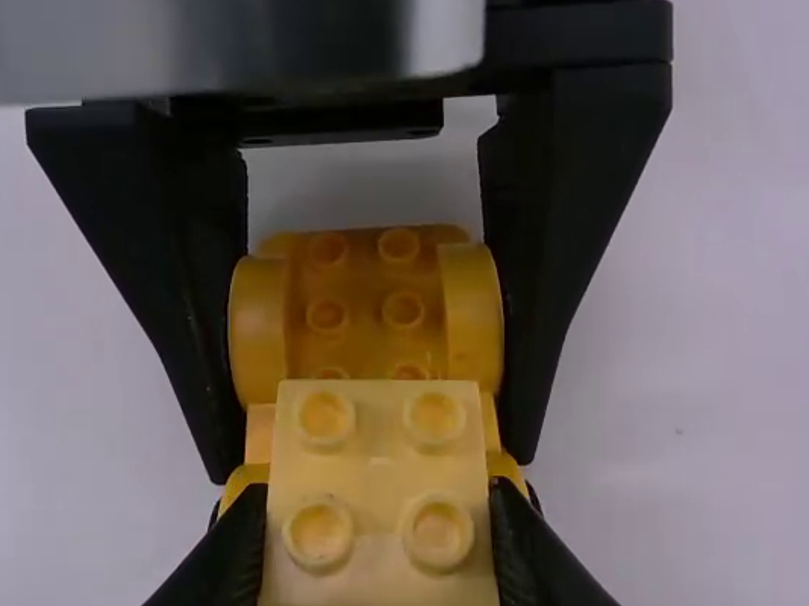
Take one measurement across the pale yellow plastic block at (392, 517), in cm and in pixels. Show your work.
Actual span ≈ 3.2 cm
Endpoints: (268, 517), (488, 517)
Span in the image = 488 - 268 = 220 px
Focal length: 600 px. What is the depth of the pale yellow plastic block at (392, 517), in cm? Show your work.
Distance from the camera = focal length × actual span / span in the image = 600 × 3.2 / 220 = 8.7 cm
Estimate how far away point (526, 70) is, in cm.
9.0
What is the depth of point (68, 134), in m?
0.092
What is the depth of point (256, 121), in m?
0.132
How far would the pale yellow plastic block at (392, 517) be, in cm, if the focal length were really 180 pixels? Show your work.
Distance from the camera = focal length × actual span / span in the image = 180 × 3.2 / 220 = 2.6 cm
